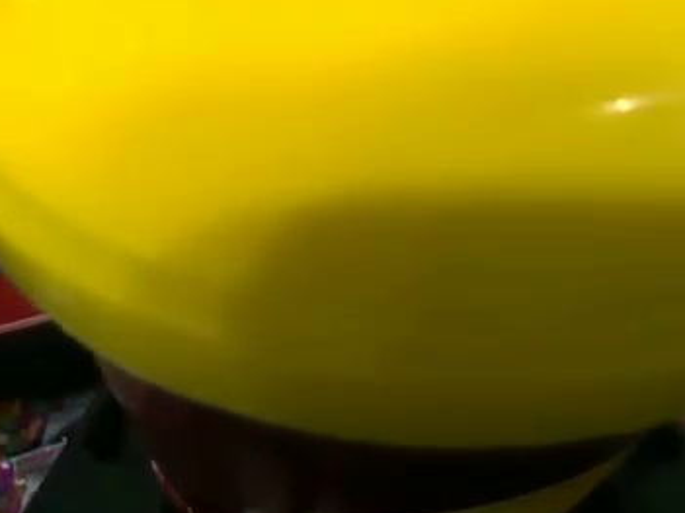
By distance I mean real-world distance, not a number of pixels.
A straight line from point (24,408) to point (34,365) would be 6 centimetres long.
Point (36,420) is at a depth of 84 centimetres.
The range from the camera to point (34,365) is 88 centimetres.
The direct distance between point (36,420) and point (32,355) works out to 9 centimetres.
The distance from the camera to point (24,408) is 86 centimetres.
